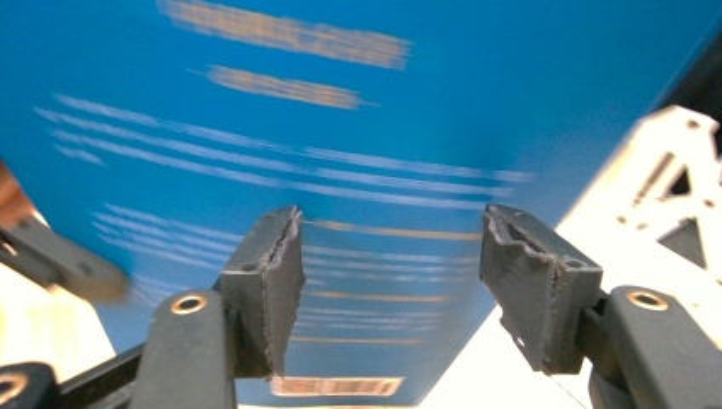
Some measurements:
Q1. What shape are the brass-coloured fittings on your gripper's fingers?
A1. Round, like small rings

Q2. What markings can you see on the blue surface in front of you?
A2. It has blurred rows of white and yellowish-orange lines that look like printed text.

Q3. What's the depth to the point at x=326, y=58, in inches? Roughly is fine.
A3. That's 3 inches.

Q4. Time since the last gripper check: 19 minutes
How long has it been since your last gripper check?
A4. It has been 19 minutes since my last gripper check.

Q5. is the point at x=150, y=205 nearer to camera compared to the blue back cover at pixel x=341, y=103
Answer yes or no.
A5. no

Q6. does the camera sit more than 3 inches from the point at x=312, y=343
Answer yes or no.
A6. yes

Q7. If I'm looking through this camera, how far away is the point at x=50, y=104, in inches? Roughly is fine.
A7. It's 4 inches away.

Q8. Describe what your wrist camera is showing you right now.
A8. A large blue printed item, which looks like the back of a book, fills most of the view and is motion-blurred. Two dark grey gripper fingers reach in from the lower part of the picture. Pale surfaces show around it, with a white object with holes at the right edge.

